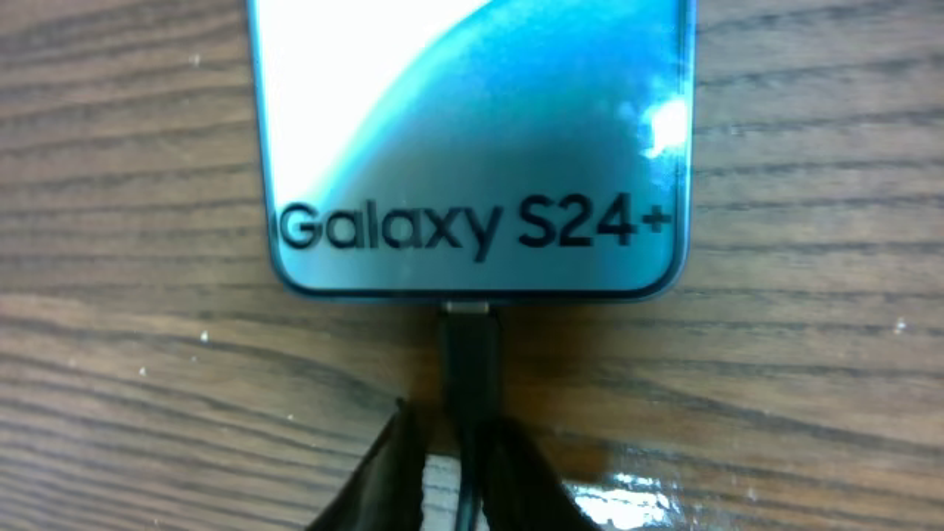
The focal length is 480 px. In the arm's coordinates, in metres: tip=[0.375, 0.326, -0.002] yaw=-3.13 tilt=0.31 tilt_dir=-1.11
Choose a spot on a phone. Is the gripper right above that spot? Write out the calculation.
Phone: pixel (477, 120)
Where the gripper would land: (468, 433)
Error right in the image ~ 0.002 m
Error up in the image ~ 0.060 m
Image right, in the arm's axes = (cos(yaw), sin(yaw)) = (cos(-3.13), sin(-3.13)) = (-1.000, -0.012)
Image up, in the arm's axes = (-sin(yaw), cos(yaw)) = (0.012, -1.000)
Move = error right * image right + error up * image up = 0.002 * (-1.000, -0.012) + 0.060 * (0.012, -1.000) = (-0.001, -0.060) m
New position = tip + move = (0.375, 0.326) + (-0.001, -0.060) = (0.374, 0.266) m
Length of the move = sqrt((-0.001)**2 + (-0.060)**2) = 0.060 m
Lined up (within 0.02 m)? 0.060 >= 0.02, so no
